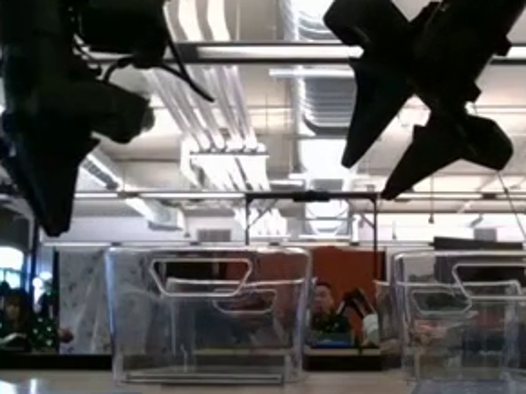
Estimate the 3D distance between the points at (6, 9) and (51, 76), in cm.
11.3
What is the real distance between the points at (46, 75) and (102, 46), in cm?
11.8
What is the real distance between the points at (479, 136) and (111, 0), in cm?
32.7
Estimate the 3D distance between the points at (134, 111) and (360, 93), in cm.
20.6
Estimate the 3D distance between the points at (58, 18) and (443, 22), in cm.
30.7
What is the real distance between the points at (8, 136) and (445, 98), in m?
0.36
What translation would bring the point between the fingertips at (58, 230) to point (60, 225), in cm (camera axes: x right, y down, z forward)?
0.7, -0.3, -1.3
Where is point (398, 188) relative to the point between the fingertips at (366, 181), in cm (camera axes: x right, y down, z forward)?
2.6, 0.4, 0.8
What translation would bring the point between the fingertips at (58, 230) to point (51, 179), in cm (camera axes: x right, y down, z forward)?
0.5, -3.8, -2.3
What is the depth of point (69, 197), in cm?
47.6
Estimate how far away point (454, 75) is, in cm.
42.7
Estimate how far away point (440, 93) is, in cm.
44.3
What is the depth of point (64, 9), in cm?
48.5
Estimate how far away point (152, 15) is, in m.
0.51
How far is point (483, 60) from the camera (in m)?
0.44
